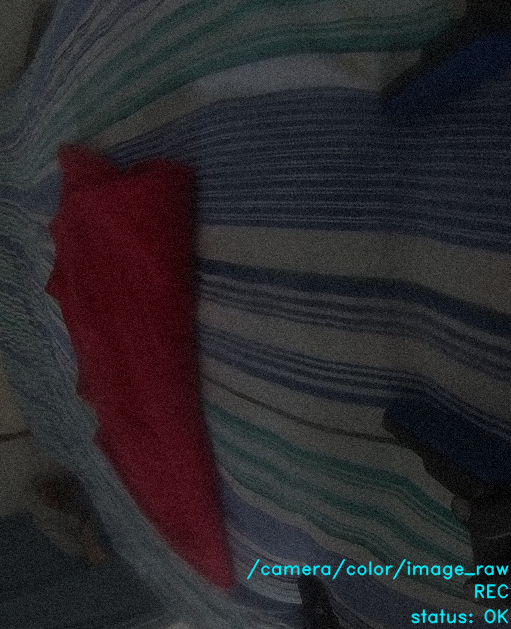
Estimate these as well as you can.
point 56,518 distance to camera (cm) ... 166.9
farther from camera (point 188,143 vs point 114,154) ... point 114,154
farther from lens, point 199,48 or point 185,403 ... point 185,403
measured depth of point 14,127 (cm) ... 77.2
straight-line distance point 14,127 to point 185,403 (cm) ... 111.1
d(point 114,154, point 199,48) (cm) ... 10.5
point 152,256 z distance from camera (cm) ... 16.2
